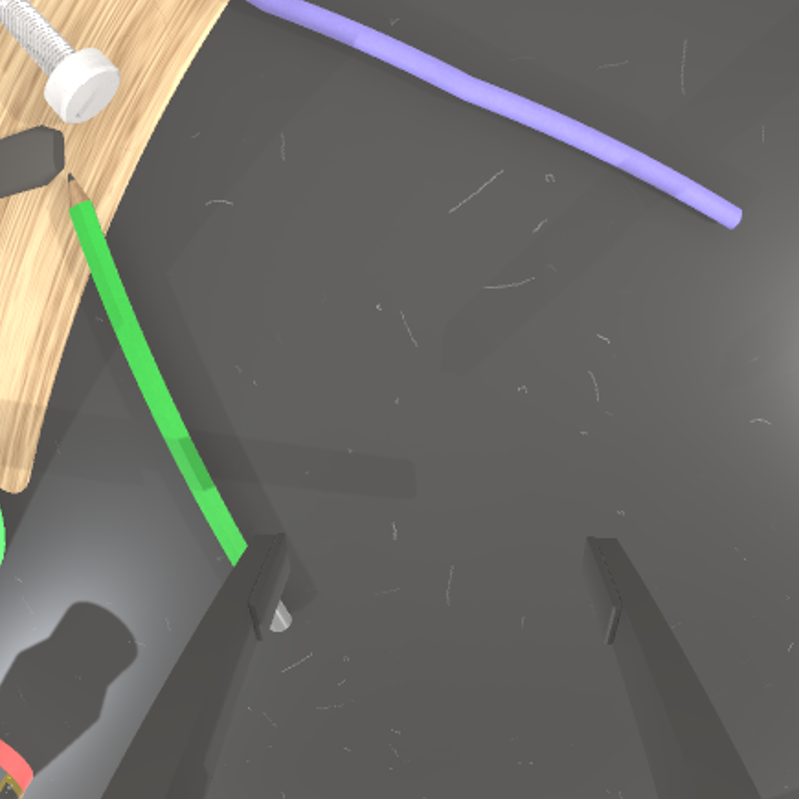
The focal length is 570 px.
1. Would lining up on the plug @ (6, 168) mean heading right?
No
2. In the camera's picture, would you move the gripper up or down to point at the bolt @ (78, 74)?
up
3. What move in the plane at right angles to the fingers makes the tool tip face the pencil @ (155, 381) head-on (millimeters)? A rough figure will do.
75 to the left; 35 up
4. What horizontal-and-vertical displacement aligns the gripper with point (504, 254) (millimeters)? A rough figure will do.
16 to the right; 65 up
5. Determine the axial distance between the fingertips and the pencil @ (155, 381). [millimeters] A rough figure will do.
24
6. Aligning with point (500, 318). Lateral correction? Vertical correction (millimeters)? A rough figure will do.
16 to the right; 49 up
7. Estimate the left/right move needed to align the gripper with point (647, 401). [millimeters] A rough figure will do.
56 to the right
